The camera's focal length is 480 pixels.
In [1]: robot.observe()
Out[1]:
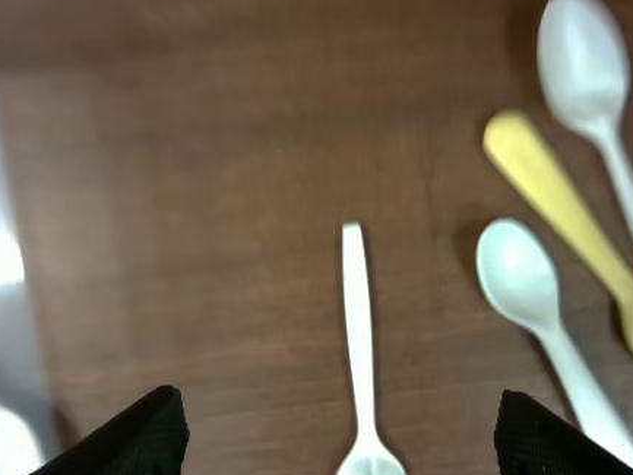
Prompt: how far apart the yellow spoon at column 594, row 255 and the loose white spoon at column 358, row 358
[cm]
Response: 12.1

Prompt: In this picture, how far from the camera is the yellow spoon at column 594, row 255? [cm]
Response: 21.6

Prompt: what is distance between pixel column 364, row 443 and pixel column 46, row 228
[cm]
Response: 18.1

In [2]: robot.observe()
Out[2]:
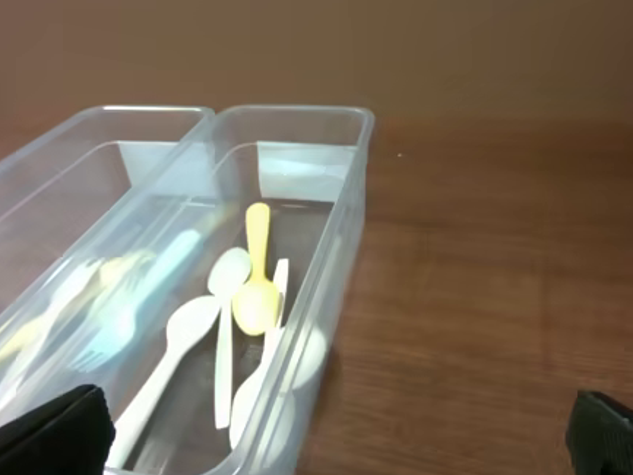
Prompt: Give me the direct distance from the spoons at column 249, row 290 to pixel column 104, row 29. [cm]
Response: 48.1

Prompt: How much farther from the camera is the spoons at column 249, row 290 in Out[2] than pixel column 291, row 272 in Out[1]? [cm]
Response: 12.0

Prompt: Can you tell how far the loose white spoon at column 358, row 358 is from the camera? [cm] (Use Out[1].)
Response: 22.4

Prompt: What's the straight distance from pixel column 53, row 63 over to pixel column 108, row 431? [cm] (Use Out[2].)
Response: 73.0

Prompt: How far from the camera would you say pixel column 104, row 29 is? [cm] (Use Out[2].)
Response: 63.1

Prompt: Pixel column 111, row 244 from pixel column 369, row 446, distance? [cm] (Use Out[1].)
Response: 15.5

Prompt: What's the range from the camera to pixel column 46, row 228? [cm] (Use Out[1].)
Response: 22.4

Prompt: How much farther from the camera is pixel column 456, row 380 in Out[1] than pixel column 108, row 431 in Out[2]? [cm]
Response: 12.8

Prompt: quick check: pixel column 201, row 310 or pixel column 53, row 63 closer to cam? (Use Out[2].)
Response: pixel column 201, row 310

